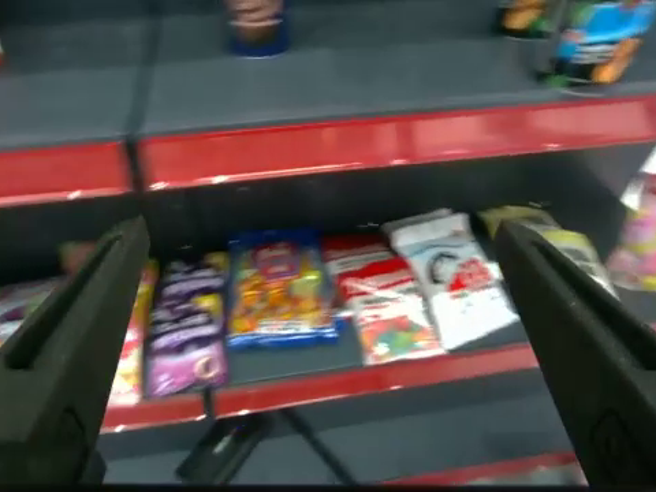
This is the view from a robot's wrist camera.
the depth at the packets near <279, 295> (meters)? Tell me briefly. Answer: In camera coordinates, the packets near <279, 295> has a depth of 0.696 m.
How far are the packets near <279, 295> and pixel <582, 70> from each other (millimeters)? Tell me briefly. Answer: Measured point to point, the packets near <279, 295> and pixel <582, 70> are 471 mm apart.
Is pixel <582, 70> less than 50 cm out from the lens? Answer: Yep
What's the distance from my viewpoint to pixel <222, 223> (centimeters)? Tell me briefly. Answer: From the viewpoint of this photo, pixel <222, 223> is 78.2 cm away.
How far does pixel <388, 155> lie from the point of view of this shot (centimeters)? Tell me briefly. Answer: The distance between the lens and pixel <388, 155> is 38.3 cm.
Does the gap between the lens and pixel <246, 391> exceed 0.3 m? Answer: Yep
